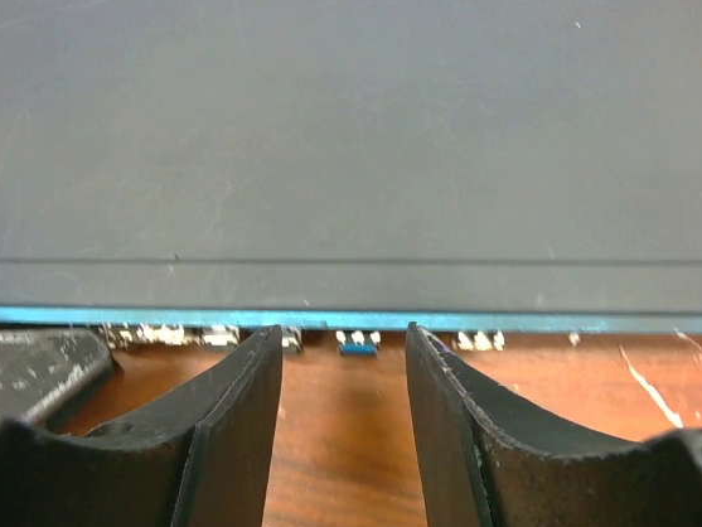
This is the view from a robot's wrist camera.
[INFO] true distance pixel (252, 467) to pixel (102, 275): 4 inches
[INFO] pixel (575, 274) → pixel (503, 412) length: 3 inches
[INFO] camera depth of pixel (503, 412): 3 inches
